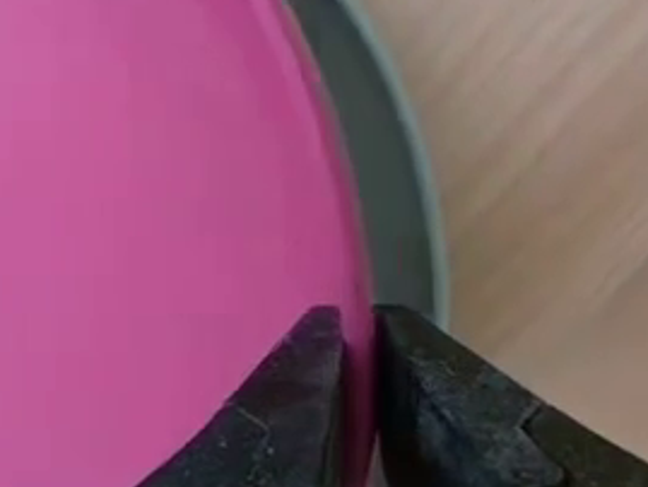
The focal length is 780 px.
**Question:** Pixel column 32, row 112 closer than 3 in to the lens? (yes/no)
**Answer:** no

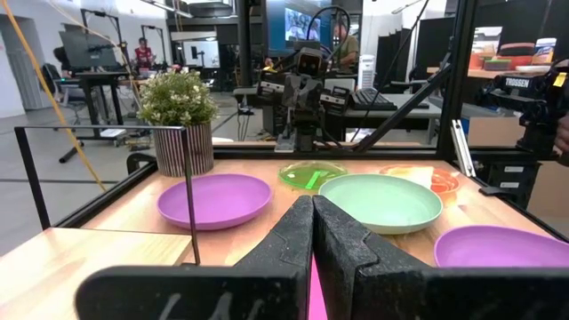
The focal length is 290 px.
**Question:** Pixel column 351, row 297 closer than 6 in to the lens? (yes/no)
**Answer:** yes

